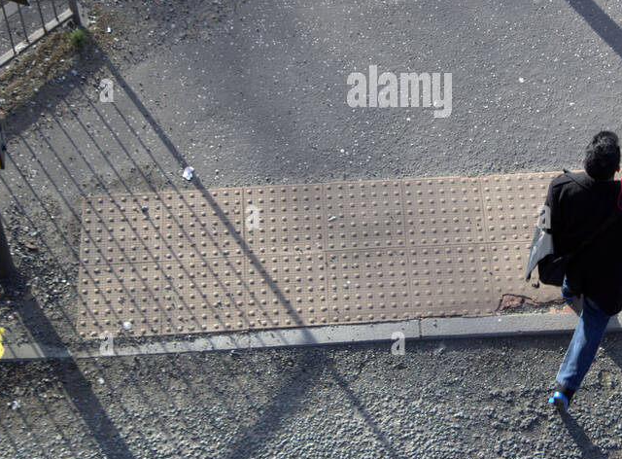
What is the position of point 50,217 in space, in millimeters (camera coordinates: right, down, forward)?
(-1769, -90, 7835)

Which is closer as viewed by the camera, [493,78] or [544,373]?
[544,373]

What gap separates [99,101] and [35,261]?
141 cm

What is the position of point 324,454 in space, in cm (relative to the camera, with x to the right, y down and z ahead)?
(8, 131, 672)

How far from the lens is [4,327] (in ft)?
24.1

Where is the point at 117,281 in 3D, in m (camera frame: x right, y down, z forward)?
(-1.26, 0.33, 7.52)

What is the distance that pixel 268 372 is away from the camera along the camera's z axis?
7079 millimetres

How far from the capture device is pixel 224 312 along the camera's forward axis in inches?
289

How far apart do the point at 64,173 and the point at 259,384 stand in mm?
2201

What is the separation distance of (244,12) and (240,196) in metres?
1.79

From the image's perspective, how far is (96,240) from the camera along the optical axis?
7.71 meters

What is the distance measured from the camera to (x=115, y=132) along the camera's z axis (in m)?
8.25

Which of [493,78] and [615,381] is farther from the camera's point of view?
[493,78]

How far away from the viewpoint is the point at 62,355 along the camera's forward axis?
722 centimetres

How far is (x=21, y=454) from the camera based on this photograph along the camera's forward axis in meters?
6.84

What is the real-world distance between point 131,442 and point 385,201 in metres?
2.33

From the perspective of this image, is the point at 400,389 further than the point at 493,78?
No

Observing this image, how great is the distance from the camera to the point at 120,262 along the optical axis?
7.61 meters

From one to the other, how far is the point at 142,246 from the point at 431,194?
78.8 inches

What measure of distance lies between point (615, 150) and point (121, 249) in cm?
345

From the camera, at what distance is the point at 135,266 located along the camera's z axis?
299 inches
